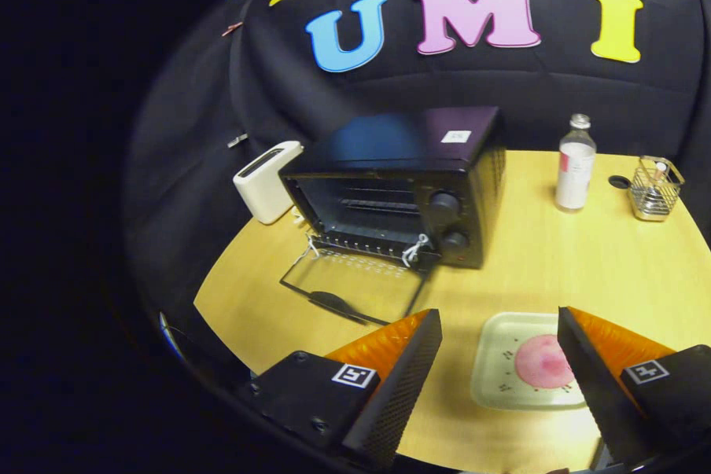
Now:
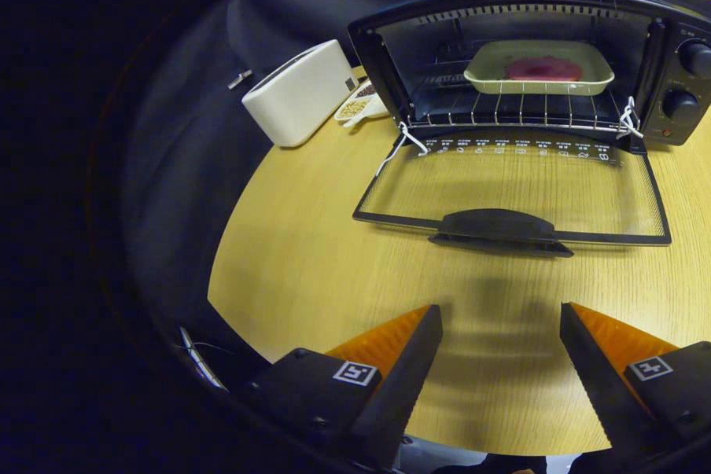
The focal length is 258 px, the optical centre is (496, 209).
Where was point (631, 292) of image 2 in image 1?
hidden
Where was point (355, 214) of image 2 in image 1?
[281, 282]
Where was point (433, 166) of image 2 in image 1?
[329, 262]
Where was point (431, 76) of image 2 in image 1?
[339, 200]
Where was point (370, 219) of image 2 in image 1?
[287, 286]
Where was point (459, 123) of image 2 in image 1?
[338, 244]
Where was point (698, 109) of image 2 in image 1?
[467, 243]
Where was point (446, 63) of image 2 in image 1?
[352, 188]
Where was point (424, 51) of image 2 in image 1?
[333, 183]
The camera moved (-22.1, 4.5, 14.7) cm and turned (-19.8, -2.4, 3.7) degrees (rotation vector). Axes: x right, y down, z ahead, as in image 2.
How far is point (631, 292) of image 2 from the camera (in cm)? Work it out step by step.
Match in image 1: hidden, so can't triangulate
Depth by eye ≈ 18.4 cm
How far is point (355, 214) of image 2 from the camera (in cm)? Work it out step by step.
Match in image 1: (281, 282)
Lens distortion: too large to triangulate
Depth by eye ≈ 22.1 cm
